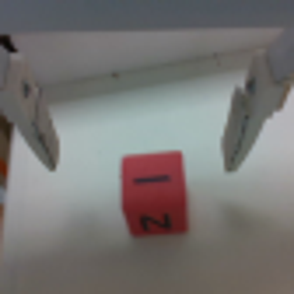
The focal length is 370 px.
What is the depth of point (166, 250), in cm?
21.0
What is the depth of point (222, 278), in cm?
19.9
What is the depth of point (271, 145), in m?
0.24
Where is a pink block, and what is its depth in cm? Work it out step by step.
Pixel: (152, 194)
Edge pixels: (151, 156), (156, 233)
Apparent size = √((156 − 151)² + (233 − 156)²) = 77 px
True size ≈ 4.3 cm
Depth = focal length × true size ÷ apparent size = 370 × 4.3 ÷ 77 = 20.7 cm
